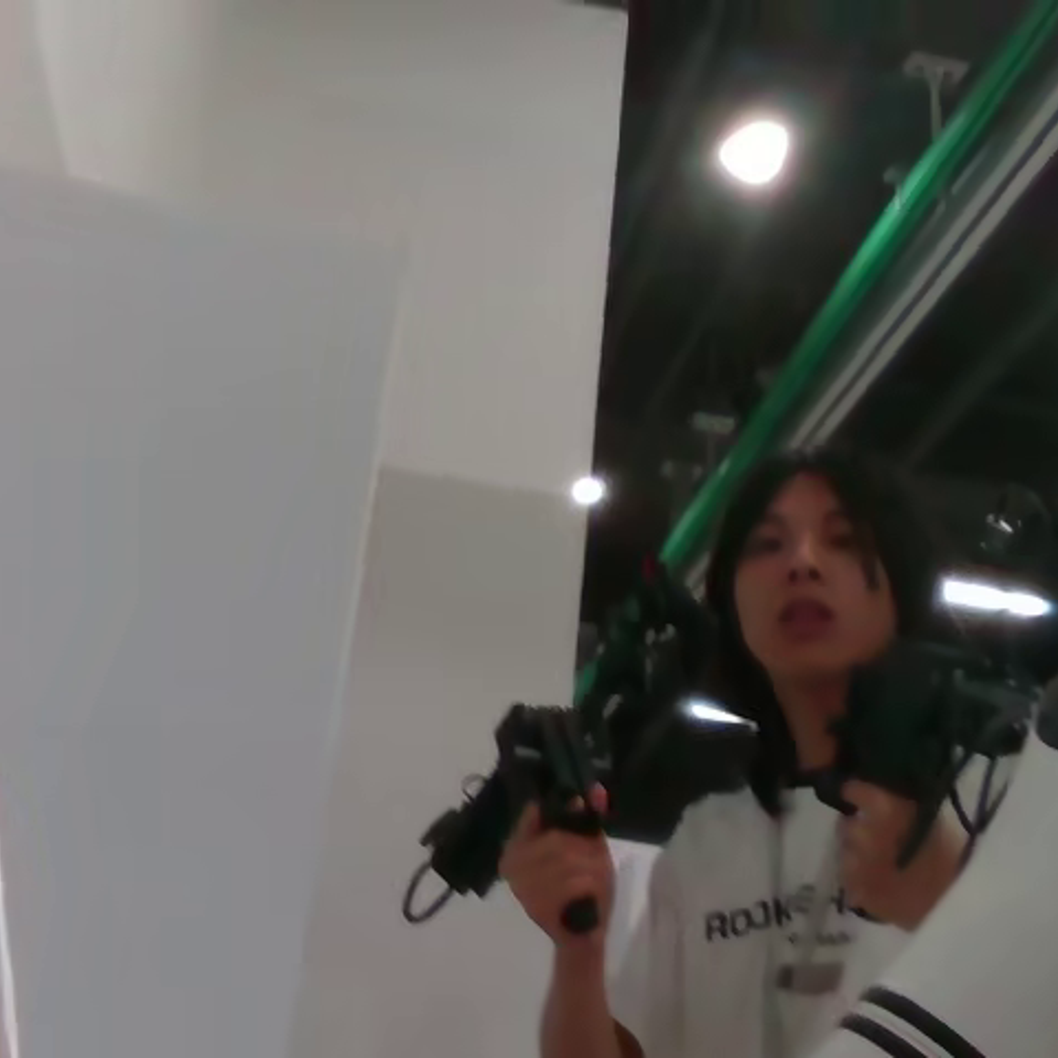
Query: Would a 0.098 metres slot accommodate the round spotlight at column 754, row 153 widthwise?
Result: No
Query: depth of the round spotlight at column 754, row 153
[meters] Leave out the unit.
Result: 3.73
